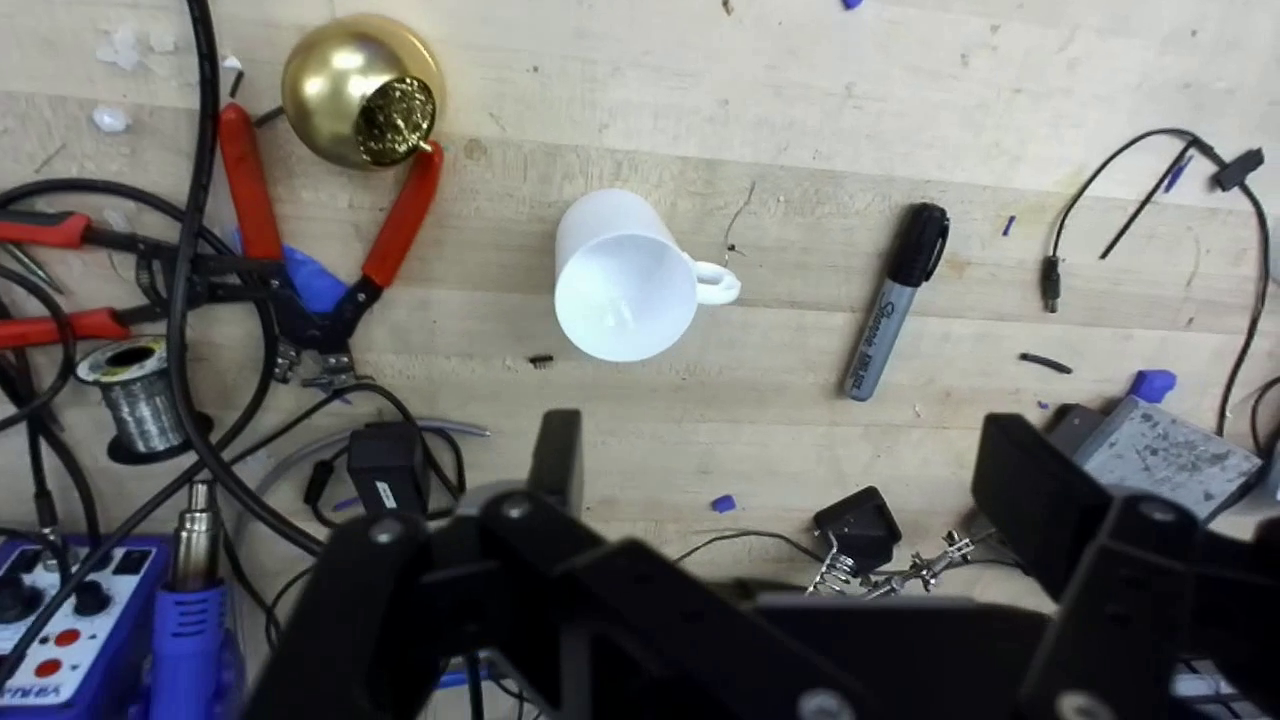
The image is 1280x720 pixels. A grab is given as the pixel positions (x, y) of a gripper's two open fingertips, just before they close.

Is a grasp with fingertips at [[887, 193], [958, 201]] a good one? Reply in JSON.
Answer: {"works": false, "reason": "off_balance"}

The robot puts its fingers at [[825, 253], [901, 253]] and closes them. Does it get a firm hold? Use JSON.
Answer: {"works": false, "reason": "finger_hits_object"}

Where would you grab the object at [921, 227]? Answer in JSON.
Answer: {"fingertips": [[852, 296], [918, 302]]}

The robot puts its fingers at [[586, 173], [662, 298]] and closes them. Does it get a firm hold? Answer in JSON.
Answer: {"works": false, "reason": "finger_hits_object"}

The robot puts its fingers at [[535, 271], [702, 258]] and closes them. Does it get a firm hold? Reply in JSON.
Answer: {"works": true}

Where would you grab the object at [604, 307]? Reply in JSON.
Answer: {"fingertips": [[540, 297], [701, 252]]}

